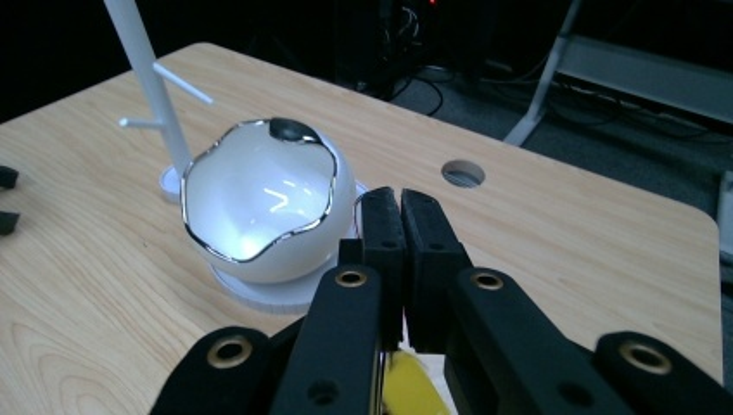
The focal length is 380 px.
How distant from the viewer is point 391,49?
1.76 metres

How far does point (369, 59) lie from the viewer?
1646mm

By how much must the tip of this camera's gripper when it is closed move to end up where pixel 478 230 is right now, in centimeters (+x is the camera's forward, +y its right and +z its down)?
(26.1, 10.3, 1.7)

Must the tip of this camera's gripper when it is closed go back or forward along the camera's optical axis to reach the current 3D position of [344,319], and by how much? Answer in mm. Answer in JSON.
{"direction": "back", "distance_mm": 51}

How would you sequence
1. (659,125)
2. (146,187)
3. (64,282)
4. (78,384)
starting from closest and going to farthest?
(78,384), (64,282), (146,187), (659,125)

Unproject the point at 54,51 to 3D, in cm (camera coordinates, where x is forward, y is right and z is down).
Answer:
(86.0, -71.7, -36.0)

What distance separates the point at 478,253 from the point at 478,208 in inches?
2.41

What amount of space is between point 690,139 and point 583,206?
1771 millimetres

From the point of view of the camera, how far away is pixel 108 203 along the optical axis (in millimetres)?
393

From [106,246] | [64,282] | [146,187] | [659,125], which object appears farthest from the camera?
[659,125]

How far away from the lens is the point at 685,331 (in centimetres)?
30.2

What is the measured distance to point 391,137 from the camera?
1.574ft

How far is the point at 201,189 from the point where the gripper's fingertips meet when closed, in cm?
24.0

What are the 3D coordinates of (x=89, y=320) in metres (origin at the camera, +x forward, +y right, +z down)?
(0.300, -0.223, 0.092)

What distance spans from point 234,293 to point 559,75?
6.605 ft

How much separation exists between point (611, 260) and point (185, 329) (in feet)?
1.25

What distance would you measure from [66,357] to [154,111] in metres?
0.21

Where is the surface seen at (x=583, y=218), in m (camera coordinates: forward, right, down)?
(0.387, 0.225, 0.012)

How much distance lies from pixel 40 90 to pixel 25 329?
2.696 feet

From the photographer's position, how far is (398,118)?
1.678ft

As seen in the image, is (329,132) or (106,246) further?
(329,132)

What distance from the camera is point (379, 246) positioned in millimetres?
82

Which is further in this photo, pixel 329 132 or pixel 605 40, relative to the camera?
pixel 605 40

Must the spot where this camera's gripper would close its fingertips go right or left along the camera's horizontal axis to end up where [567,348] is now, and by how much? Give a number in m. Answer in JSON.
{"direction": "right", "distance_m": 0.021}

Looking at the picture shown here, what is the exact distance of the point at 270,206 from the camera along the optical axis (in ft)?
1.10

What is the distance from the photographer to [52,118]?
0.50m

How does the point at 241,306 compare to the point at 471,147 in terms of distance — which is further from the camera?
the point at 471,147
